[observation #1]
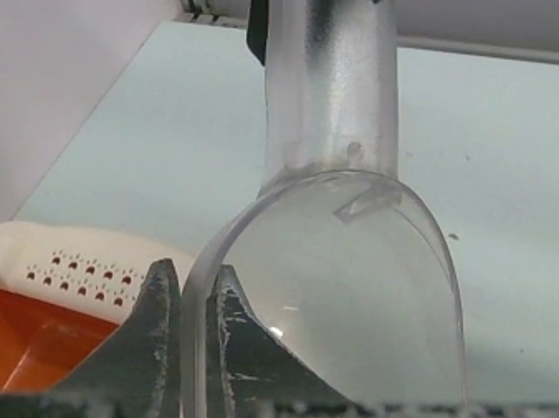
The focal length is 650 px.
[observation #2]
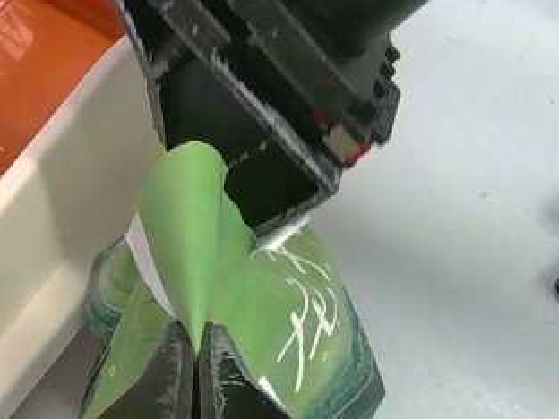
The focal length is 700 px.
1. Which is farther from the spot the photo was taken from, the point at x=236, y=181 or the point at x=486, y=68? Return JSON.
{"result": "point at x=486, y=68"}
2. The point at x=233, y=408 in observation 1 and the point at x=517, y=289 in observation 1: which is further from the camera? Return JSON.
{"result": "point at x=517, y=289 in observation 1"}
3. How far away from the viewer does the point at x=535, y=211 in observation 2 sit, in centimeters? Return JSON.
{"result_cm": 45.3}
